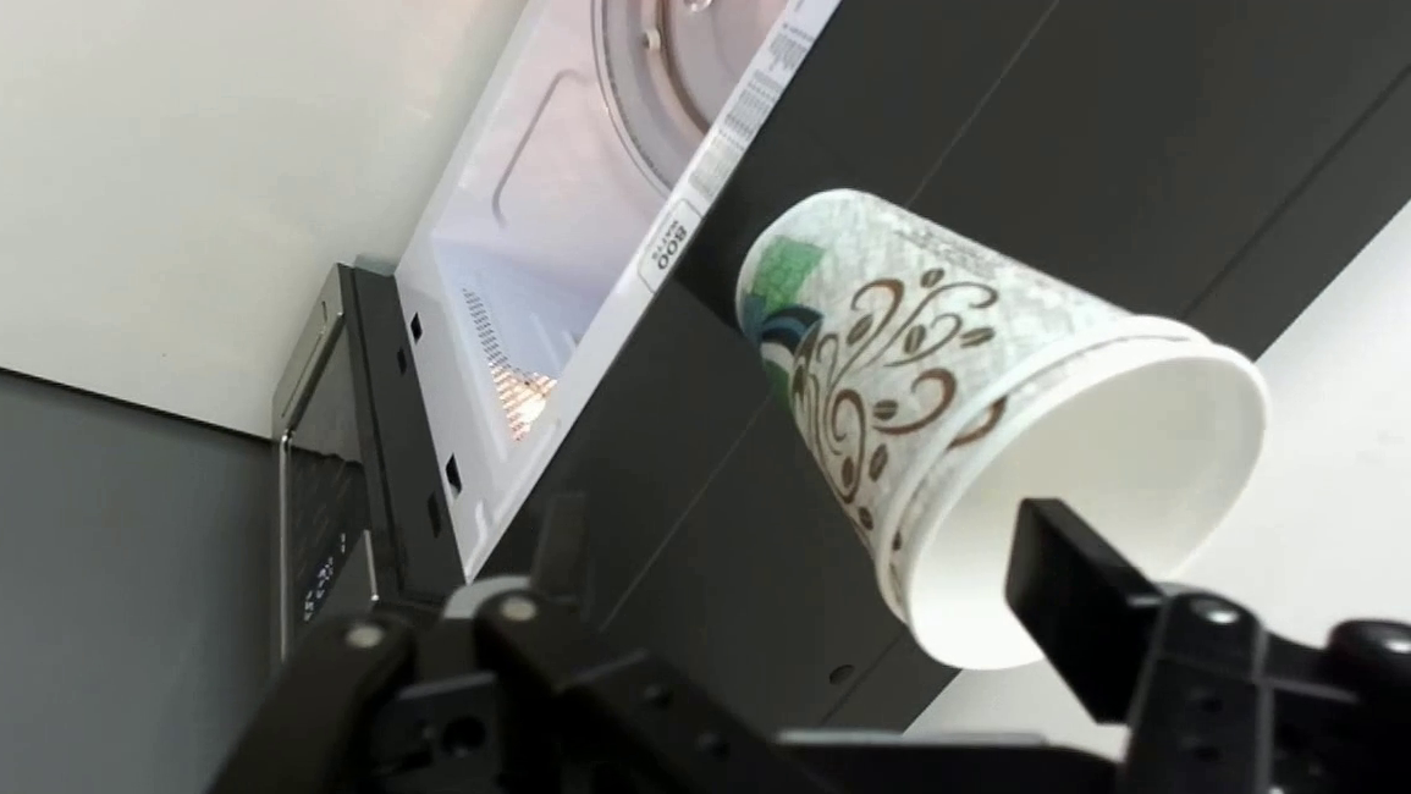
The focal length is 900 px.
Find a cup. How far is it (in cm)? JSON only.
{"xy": [974, 386], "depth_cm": 18.2}
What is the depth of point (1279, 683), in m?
0.11
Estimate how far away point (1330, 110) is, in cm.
32.9
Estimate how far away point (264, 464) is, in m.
0.59
